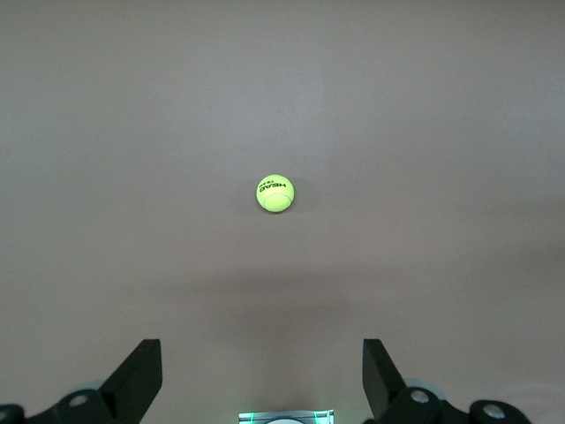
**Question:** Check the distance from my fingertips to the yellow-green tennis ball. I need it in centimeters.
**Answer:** 43.5 cm

